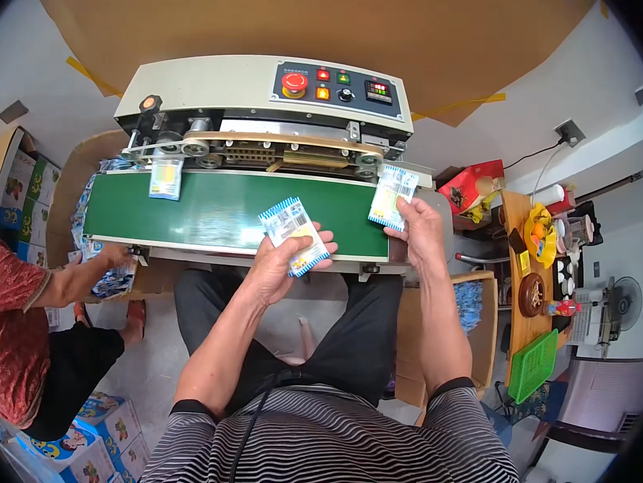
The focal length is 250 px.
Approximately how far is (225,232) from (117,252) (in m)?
0.467

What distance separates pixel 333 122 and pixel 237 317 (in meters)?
0.334

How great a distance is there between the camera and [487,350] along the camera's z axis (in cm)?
63.8

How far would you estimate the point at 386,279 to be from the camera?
63.3 centimetres

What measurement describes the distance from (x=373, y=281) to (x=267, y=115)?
468mm

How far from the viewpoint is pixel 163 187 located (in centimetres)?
36.4

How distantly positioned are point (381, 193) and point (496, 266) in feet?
4.230

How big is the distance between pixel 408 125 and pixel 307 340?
2.522 feet

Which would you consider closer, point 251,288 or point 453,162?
point 251,288

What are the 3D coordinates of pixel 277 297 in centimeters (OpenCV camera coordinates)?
(-6.5, 8.4, 35.9)

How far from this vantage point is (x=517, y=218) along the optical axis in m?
0.744

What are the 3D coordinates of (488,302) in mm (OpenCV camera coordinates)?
(561, 204, 670)

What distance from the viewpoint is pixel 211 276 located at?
59.7 cm

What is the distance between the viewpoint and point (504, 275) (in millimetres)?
1250

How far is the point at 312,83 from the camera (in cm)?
35.2

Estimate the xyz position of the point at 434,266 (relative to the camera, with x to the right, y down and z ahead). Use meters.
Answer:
(0.176, 0.039, 0.353)

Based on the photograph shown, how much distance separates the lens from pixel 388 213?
16.48 inches

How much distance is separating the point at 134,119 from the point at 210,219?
262 mm

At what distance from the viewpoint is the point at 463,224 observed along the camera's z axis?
1084 millimetres
